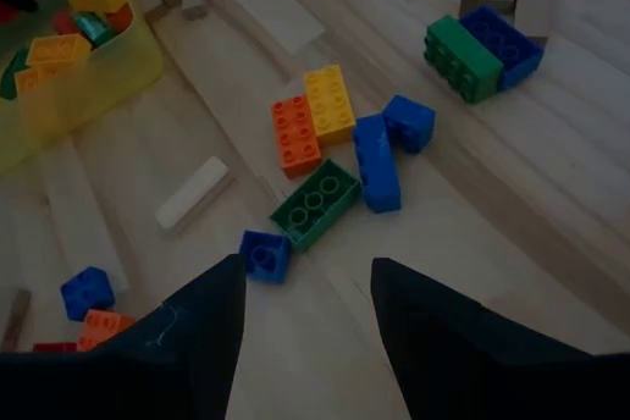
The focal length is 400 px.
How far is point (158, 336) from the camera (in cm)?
6.2
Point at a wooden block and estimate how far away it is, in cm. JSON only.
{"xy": [205, 183], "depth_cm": 32.9}
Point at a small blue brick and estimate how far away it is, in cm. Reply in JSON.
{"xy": [371, 138], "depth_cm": 28.1}
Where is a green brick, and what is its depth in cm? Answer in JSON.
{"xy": [322, 199], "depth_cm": 28.6}
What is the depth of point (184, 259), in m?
0.323
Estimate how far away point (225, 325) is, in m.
0.080
